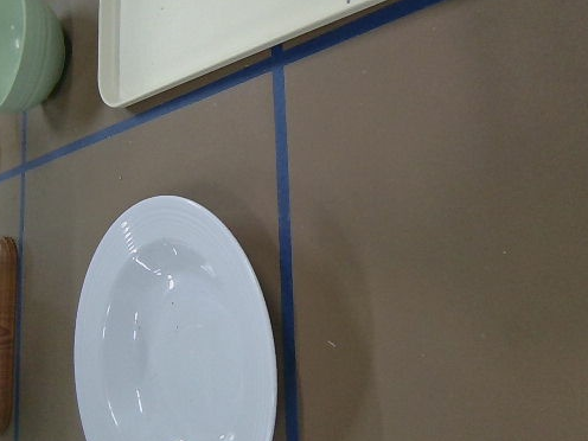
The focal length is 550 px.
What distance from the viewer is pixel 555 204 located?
0.24m

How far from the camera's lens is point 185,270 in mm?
387

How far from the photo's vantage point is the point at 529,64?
0.25 meters

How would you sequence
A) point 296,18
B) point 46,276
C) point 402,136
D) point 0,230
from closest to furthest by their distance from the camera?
point 402,136 → point 296,18 → point 46,276 → point 0,230

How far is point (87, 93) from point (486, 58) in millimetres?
397

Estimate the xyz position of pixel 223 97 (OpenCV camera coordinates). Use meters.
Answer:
(-0.051, -0.088, 0.388)

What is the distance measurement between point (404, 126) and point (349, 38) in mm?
68

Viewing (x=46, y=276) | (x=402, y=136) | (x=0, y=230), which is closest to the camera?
(x=402, y=136)

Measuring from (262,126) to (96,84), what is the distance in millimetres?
236

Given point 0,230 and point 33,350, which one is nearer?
point 33,350

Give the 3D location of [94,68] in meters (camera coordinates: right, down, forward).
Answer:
(-0.193, -0.147, 0.518)

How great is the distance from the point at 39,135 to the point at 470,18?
489 mm

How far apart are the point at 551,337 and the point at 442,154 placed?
97 mm

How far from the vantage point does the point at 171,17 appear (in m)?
0.43

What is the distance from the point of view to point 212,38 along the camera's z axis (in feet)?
1.29

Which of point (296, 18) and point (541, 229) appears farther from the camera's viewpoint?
point (296, 18)

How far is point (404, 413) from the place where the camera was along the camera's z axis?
0.28 metres

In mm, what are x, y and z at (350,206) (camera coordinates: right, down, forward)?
(32, -8, 310)

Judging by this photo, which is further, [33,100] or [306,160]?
[33,100]

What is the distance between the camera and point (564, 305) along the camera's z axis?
235 mm

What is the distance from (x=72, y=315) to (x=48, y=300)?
0.06 meters

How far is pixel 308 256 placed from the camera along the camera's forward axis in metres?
0.33

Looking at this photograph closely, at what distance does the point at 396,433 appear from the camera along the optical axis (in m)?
0.28
